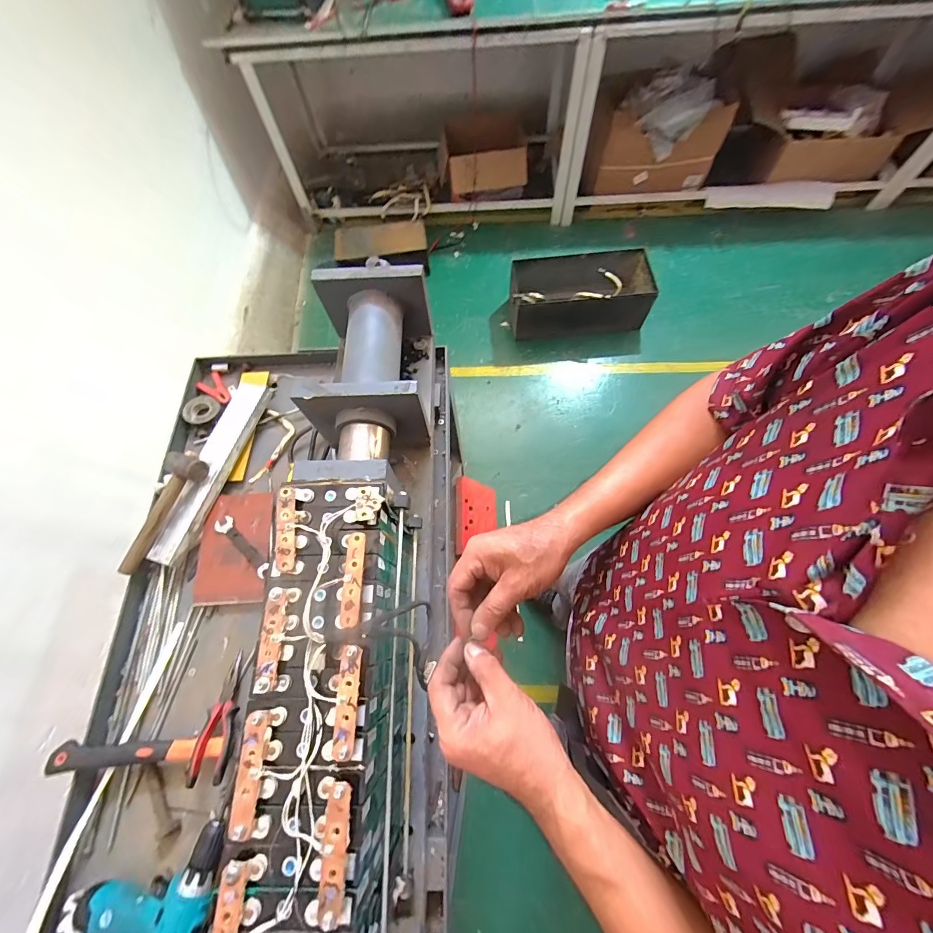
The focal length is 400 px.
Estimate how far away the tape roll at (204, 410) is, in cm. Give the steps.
Opposite edges: (181, 410), (219, 410)
True span parallel to the image plane ~ 8.8 cm
Apparent span = 219 - 181 = 38 px
Distance from the camera = focal length * true span / apparent span = 400 * 8.8 / 38 = 92.6 cm
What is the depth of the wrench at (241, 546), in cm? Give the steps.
Opposite edges: (216, 520), (267, 572)
True span parallel to the image plane ~ 14.4 cm
Apparent span = sqrt((267 - 216)**2 + (572 - 520)**2) = 73 px
Distance from the camera = focal length * true span / apparent span = 400 * 14.4 / 73 = 78.9 cm
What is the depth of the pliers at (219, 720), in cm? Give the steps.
Opposite edges: (241, 652), (187, 787)
True span parallel to the image plane ~ 24.7 cm
Apparent span = sqrt((241 - 187)**2 + (787 - 652)**2) = 145 px
Distance from the camera = focal length * true span / apparent span = 400 * 24.7 / 145 = 68.1 cm
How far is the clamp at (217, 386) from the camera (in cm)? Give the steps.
Opposite edges: (210, 373), (230, 399)
True span parallel to the image plane ~ 7.8 cm
Apparent span = sqrt((230 - 210)**2 + (399 - 373)**2) = 33 px
Distance from the camera = focal length * true span / apparent span = 400 * 7.8 / 33 = 94.5 cm
